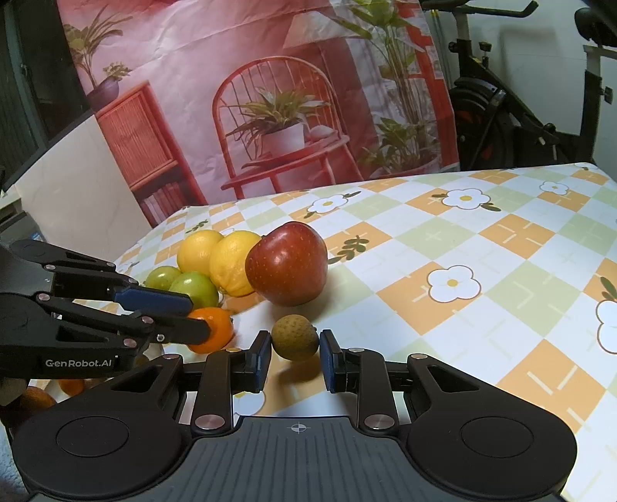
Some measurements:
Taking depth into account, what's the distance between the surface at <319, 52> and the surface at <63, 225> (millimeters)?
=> 1292 millimeters.
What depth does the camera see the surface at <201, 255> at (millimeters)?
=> 278 millimeters.
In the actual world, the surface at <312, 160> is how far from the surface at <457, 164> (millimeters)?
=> 670 millimeters.
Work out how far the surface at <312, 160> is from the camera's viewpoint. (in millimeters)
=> 915 millimeters.
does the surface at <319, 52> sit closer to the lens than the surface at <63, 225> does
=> Yep.
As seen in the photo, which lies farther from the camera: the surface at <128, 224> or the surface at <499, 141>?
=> The surface at <128, 224>.
